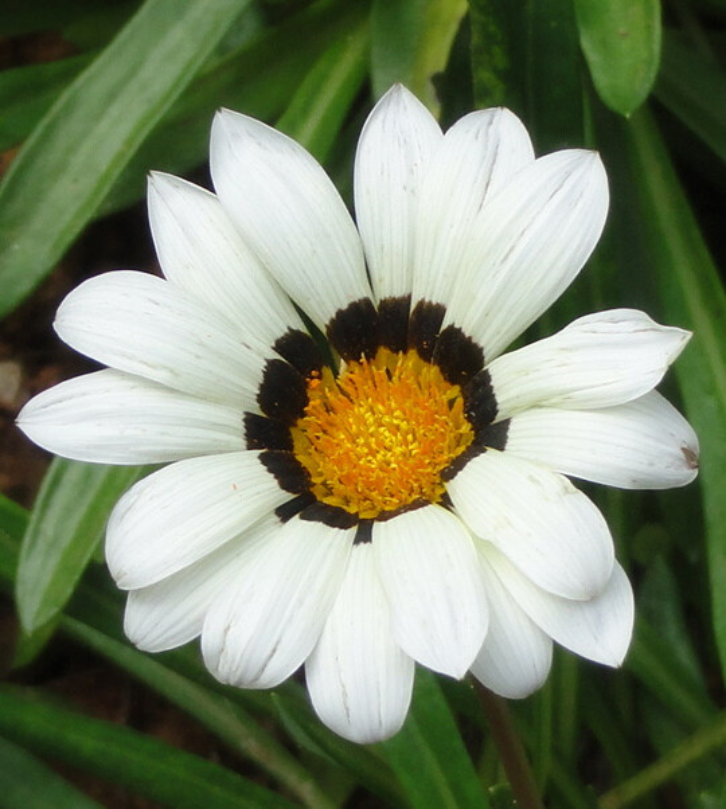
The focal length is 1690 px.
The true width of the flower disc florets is 2.0 centimetres.
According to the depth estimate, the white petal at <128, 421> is 17.7 centimetres from the camera.
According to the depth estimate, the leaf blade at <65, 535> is 21.1 centimetres from the camera.
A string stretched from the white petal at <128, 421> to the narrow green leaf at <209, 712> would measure 6.8 centimetres.
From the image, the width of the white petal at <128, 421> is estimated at 0.9 centimetres.
